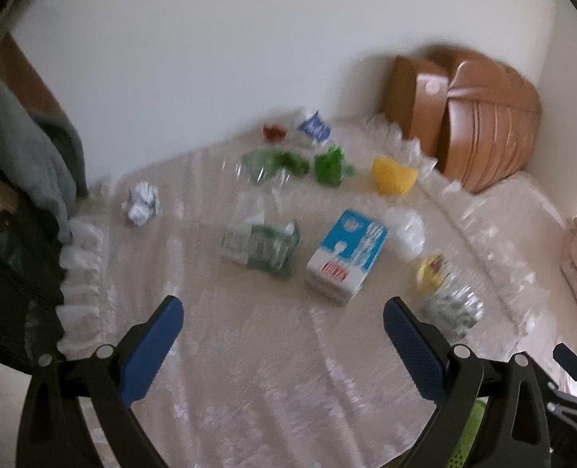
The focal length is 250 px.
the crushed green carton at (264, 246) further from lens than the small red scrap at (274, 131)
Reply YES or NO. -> NO
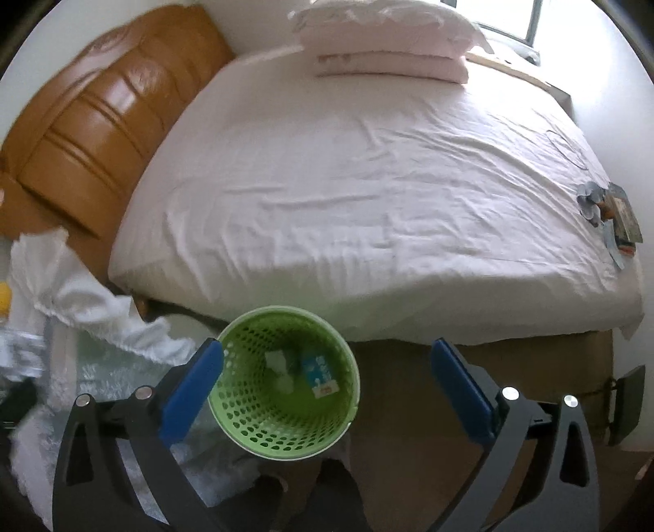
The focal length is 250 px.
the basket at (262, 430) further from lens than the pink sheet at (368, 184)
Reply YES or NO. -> NO
